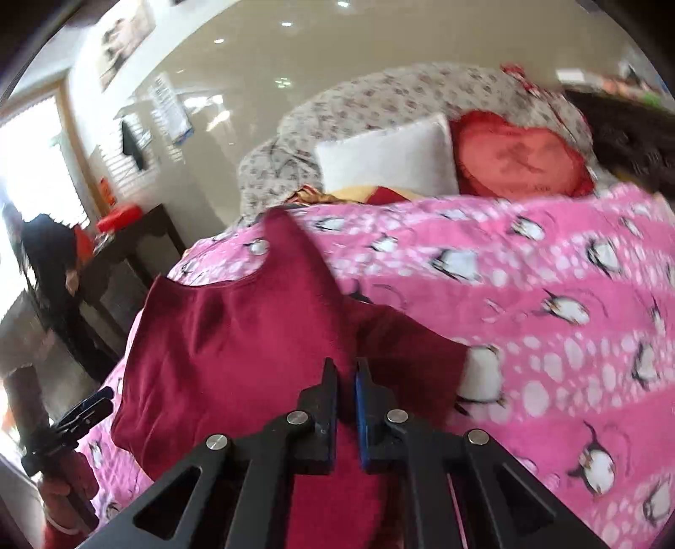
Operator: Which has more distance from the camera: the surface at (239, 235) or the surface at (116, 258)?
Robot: surface at (116, 258)
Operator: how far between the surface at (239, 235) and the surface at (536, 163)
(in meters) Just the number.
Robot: 0.701
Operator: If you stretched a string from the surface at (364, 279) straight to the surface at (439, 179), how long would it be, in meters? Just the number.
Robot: 0.499
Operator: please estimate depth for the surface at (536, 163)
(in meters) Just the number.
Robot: 0.440
